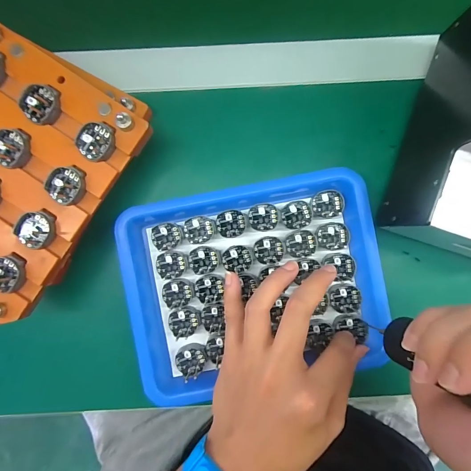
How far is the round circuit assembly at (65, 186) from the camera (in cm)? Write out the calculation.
Opposite edges: (44, 186), (86, 186)
Physical size ~ 3.1 cm
Size in the image = 86 - 44 = 42 px
Focal length ~ 300 px
Depth = focal length * physical size / size in the image = 300 * 3.1 / 42 = 22.1 cm
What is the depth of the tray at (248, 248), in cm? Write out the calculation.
Opposite edges: (128, 313), (380, 263)
Physical size ~ 22.6 cm
Size in the image = sqrt((380 - 128)**2 + (313 - 263)**2) = 257 px
Depth = focal length * physical size / size in the image = 300 * 22.6 / 257 = 26.4 cm
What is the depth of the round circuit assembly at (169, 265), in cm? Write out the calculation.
Opposite edges: (155, 265), (187, 265)
Physical size ~ 2.8 cm
Size in the image = 187 - 155 = 32 px
Depth = focal length * physical size / size in the image = 300 * 2.8 / 32 = 26.2 cm
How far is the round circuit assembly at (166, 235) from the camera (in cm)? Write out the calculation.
Opposite edges: (150, 237), (182, 237)
Physical size ~ 2.8 cm
Size in the image = 182 - 150 = 32 px
Depth = focal length * physical size / size in the image = 300 * 2.8 / 32 = 26.2 cm
